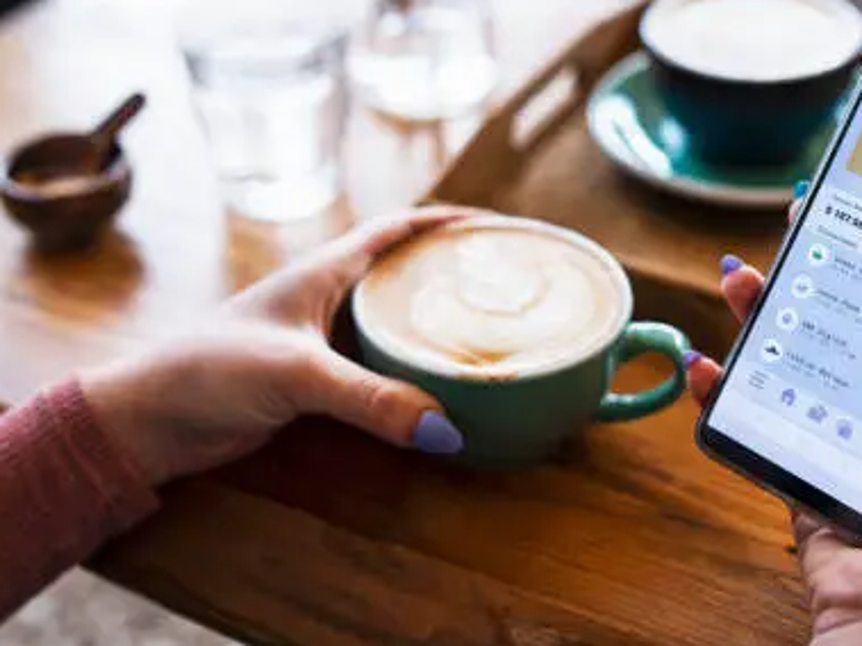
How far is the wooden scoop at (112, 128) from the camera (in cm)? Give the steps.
Edges: (138, 91), (80, 172)
Physical size: about 6.9 cm
Size in pixels = sqrt((138 - 80)^2 + (172 - 91)^2) = 100 px
Focal length: about 1400 px
Depth = focal length * physical size / size in pixels = 1400 * 6.9 / 100 = 96.6 cm
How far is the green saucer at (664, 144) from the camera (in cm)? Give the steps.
Edges: (587, 100), (815, 169)
Physical size: about 15.6 cm
Size in pixels = sqrt((815 - 587)^2 + (169 - 100)^2) = 238 px
Depth = focal length * physical size / size in pixels = 1400 * 15.6 / 238 = 91.8 cm
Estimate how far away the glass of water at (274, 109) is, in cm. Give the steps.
Edges: (266, 22), (266, 221)
Physical size: about 14.1 cm
Size in pixels = 221 - 22 = 199 px
Depth = focal length * physical size / size in pixels = 1400 * 14.1 / 199 = 99.2 cm
